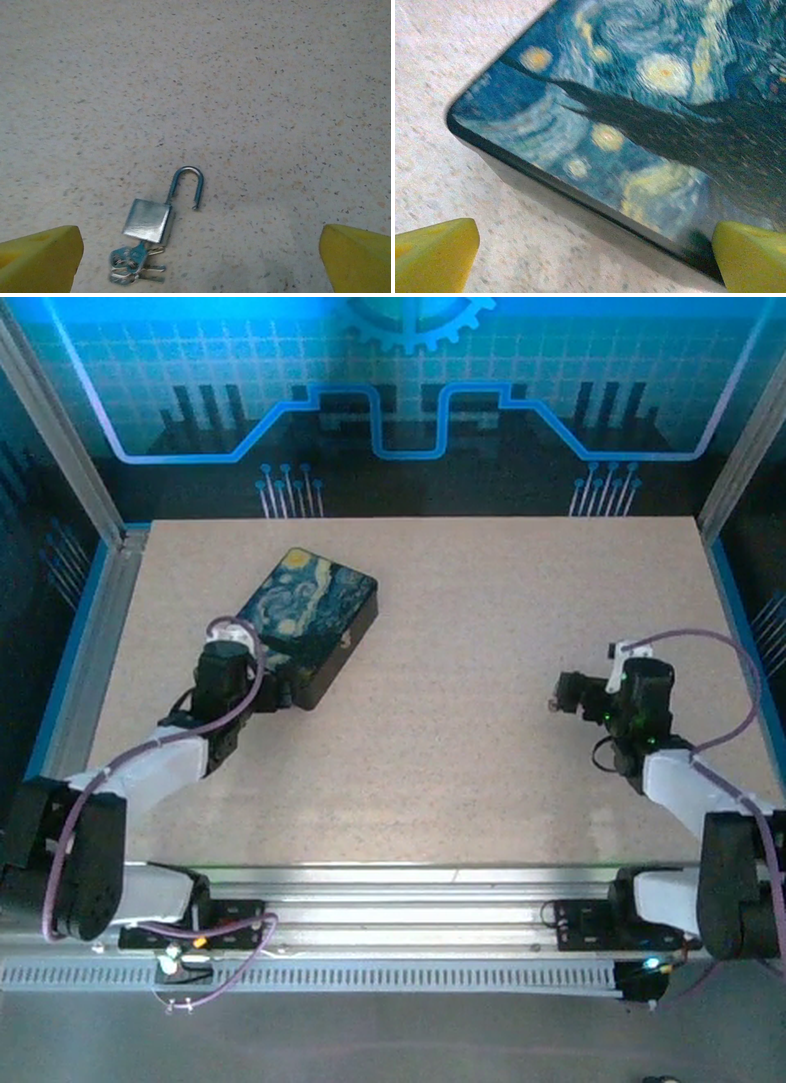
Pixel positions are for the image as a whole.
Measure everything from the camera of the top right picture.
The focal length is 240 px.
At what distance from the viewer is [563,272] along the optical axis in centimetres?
16.3

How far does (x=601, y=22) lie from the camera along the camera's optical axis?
0.152m

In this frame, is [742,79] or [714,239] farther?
[742,79]

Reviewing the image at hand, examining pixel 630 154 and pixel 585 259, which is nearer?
pixel 630 154

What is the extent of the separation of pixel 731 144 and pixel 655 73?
5.5cm

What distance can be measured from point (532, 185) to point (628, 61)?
8.8 cm

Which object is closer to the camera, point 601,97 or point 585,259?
point 601,97

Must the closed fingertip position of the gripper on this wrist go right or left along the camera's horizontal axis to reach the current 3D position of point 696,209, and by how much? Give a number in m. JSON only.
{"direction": "right", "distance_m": 0.045}

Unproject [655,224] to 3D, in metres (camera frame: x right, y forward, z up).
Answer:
(0.027, 0.099, -0.033)

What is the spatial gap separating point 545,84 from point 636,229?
0.086m

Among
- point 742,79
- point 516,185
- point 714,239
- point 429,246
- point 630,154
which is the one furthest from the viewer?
point 516,185

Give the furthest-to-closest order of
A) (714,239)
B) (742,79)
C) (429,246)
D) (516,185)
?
(516,185), (742,79), (714,239), (429,246)

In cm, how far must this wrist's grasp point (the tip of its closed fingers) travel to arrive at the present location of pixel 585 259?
8.7

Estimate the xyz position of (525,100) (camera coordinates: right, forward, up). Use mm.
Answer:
(-34, 124, 24)

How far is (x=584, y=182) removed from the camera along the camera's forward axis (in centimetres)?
10.6

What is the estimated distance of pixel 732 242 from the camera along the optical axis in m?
0.080

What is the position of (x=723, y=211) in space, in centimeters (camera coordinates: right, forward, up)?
(5.7, 10.0, -2.8)

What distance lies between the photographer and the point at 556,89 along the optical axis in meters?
0.127

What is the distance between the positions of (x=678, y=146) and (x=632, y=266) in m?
0.100

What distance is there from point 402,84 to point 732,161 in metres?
0.282

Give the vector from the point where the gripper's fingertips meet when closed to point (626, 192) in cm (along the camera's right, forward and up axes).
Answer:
(1.4, 1.2, 1.4)

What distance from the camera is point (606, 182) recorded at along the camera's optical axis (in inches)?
4.19

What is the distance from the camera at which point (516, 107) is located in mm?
122

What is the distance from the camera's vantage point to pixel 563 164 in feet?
0.359

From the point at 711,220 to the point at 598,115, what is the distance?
7.0 centimetres

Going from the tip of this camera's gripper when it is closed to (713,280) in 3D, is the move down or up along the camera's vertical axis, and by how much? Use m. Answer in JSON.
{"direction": "down", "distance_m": 0.021}

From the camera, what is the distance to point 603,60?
13.8 centimetres
